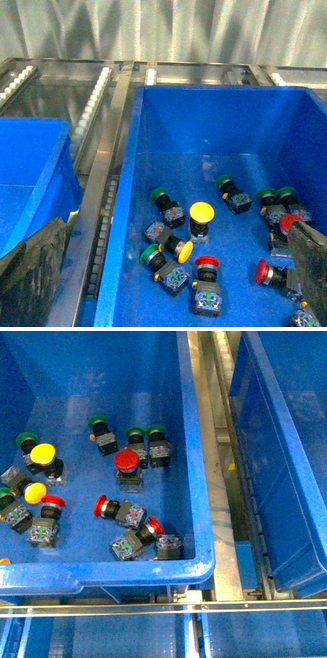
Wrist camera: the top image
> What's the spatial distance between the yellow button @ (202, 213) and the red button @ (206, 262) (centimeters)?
around 7.9 cm
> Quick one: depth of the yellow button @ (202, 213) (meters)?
around 0.463 m
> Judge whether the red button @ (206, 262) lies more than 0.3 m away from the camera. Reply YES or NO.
YES
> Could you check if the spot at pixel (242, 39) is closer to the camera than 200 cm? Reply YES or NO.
YES
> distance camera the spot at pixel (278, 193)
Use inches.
around 21.7 in
